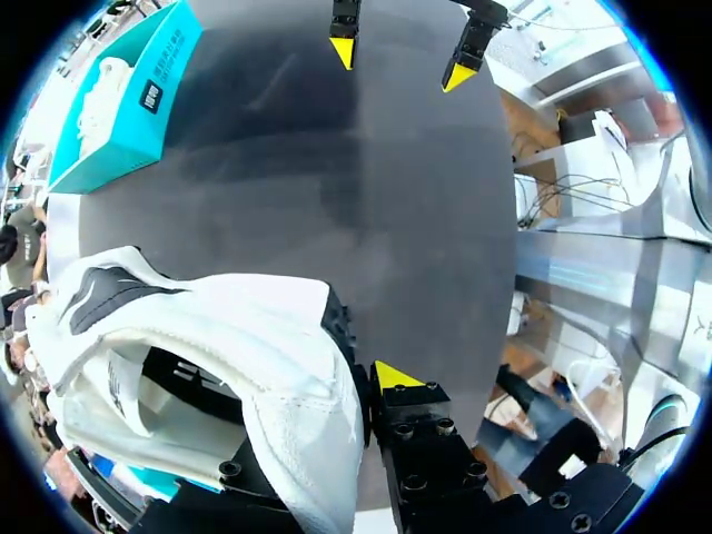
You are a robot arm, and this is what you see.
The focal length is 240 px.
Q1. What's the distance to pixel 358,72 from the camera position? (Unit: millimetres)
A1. 290 millimetres

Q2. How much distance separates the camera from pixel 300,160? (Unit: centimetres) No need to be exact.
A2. 31 centimetres

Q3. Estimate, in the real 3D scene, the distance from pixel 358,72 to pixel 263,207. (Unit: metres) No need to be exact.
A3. 0.28 metres

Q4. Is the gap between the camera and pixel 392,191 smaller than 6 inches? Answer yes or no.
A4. no

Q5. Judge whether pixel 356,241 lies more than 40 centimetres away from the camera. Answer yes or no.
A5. no

